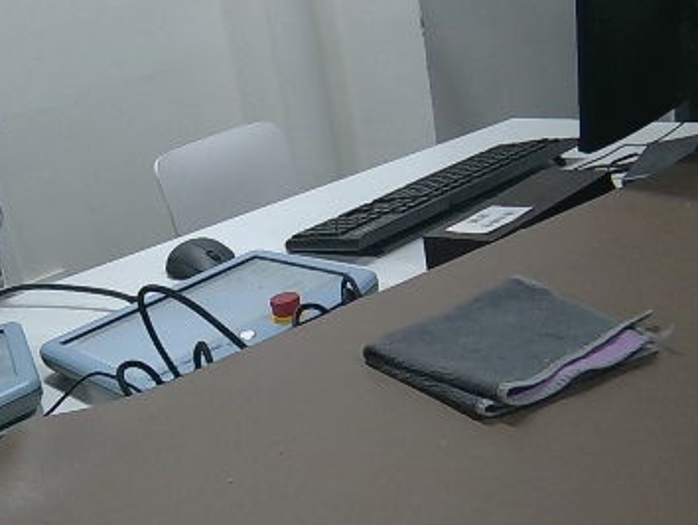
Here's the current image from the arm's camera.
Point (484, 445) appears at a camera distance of 0.450 metres.
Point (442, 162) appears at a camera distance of 1.504 metres.
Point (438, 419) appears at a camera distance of 0.483 metres.
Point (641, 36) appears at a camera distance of 0.866 metres.
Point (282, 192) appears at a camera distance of 1.969 metres.
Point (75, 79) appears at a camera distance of 2.448 metres.
